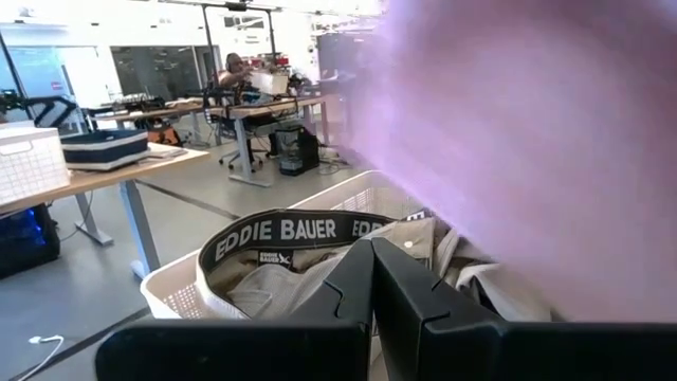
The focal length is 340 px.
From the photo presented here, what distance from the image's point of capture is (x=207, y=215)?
2.985 m

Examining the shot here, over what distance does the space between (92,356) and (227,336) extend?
1969 millimetres

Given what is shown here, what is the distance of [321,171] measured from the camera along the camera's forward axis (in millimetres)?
3982

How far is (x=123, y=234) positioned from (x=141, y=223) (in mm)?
1119

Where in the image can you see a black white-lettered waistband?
[287, 238]

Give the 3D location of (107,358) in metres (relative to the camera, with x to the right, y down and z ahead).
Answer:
(-0.023, 0.016, 0.034)

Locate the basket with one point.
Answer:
[175, 296]

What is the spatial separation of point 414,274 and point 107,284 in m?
2.501

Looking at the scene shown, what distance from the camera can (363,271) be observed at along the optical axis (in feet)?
0.256

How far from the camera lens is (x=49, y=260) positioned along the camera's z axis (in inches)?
94.86

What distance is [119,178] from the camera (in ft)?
4.610

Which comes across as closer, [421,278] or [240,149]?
[421,278]

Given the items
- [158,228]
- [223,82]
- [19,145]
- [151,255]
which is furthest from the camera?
[223,82]

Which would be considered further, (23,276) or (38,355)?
(23,276)

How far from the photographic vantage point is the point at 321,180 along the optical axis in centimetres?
368.3

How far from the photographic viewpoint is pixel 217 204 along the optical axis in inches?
125.72

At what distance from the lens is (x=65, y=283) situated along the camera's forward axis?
210.4 centimetres

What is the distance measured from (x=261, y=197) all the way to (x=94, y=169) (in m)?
1.890

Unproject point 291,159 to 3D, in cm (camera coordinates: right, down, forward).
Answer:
(-56.4, -39.2, 393.4)
